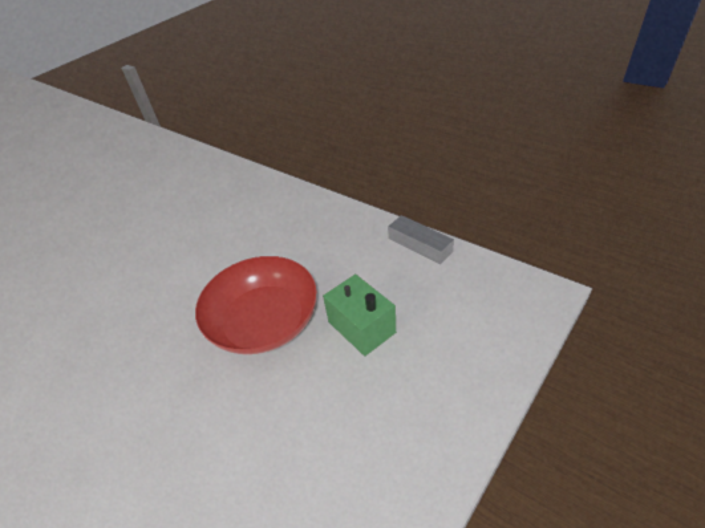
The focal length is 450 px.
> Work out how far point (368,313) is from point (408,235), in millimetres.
163 mm
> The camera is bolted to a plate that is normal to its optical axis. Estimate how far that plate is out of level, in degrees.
45 deg
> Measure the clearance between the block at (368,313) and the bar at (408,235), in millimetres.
111 mm
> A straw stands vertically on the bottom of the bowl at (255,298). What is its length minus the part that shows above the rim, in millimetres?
33 mm
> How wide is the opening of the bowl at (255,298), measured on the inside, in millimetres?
143 mm
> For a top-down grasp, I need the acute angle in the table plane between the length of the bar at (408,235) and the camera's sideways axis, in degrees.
42 deg
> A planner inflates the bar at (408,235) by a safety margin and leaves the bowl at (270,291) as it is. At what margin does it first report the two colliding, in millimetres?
137 mm
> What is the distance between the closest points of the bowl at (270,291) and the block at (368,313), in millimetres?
10 mm
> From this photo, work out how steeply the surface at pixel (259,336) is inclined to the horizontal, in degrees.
0 deg
